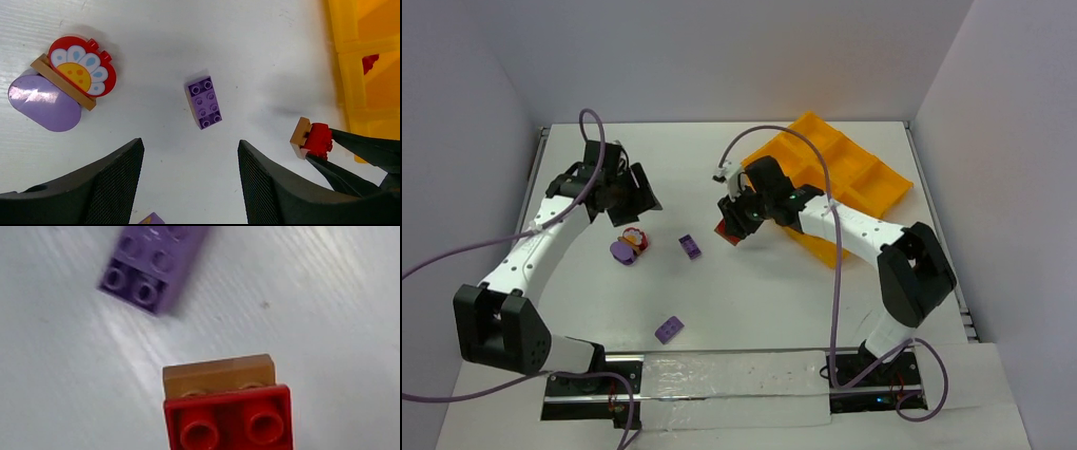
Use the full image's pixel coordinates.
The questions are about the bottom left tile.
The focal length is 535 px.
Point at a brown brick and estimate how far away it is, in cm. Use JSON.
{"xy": [217, 373], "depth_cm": 14.9}
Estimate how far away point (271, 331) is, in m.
0.25
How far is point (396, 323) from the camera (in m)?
0.24
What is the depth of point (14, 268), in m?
0.27
